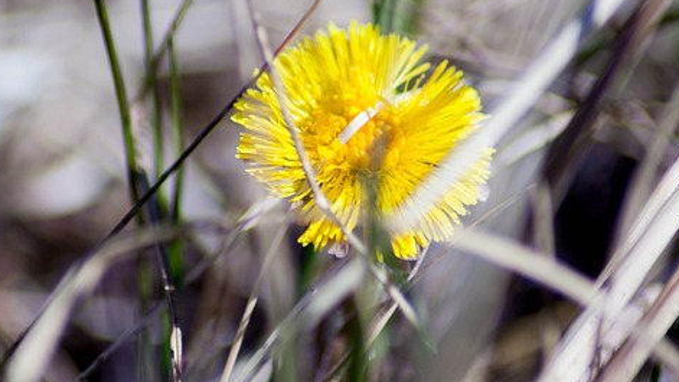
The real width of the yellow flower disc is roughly 2.5 centimetres.
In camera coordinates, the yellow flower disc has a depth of 10.6 centimetres.
